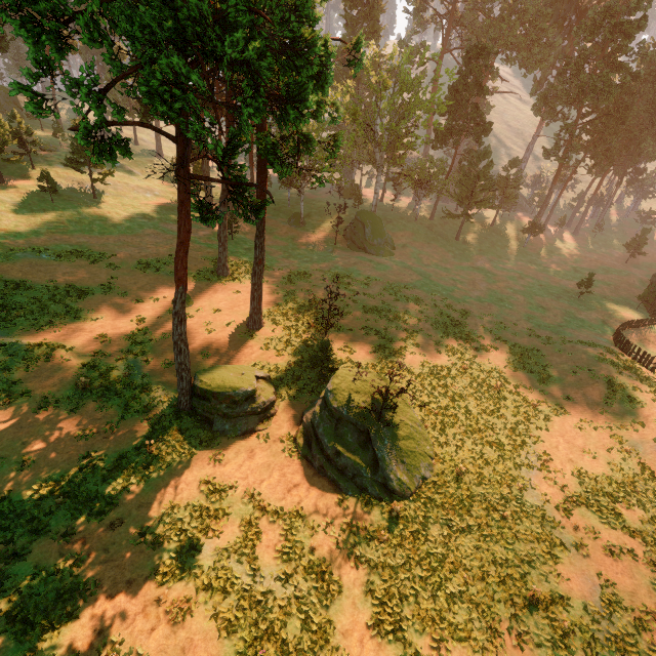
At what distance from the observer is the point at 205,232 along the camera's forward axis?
43.0 metres

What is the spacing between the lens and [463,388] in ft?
79.9

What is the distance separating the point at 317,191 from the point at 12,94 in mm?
64809

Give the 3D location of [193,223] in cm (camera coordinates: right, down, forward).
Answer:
(-1868, -1442, 4547)

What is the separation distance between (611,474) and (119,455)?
2702cm

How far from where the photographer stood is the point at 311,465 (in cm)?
1747

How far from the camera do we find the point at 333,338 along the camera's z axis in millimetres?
27531

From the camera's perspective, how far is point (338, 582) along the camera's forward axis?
13.2 meters

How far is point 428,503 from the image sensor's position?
16594 mm

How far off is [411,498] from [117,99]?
85499 millimetres

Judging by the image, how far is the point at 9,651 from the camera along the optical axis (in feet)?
32.4

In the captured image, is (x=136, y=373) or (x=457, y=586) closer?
(x=457, y=586)

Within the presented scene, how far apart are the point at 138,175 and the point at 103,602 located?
5998 cm

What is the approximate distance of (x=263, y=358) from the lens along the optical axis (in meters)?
24.6

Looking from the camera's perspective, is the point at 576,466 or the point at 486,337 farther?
the point at 486,337

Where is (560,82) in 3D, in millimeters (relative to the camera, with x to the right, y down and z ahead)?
(34506, -36486, 48750)

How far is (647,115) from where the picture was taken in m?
52.6

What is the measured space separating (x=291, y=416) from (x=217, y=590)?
926 cm

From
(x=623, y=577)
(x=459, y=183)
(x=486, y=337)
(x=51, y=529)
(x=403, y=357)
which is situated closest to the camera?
(x=51, y=529)

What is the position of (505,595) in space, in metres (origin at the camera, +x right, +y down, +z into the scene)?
(7.34, 11.02, 13.54)

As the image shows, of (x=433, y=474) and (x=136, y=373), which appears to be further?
(x=136, y=373)

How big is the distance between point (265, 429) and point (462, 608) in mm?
11965

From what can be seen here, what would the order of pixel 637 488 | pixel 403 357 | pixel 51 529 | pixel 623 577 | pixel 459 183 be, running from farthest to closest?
1. pixel 459 183
2. pixel 403 357
3. pixel 637 488
4. pixel 623 577
5. pixel 51 529
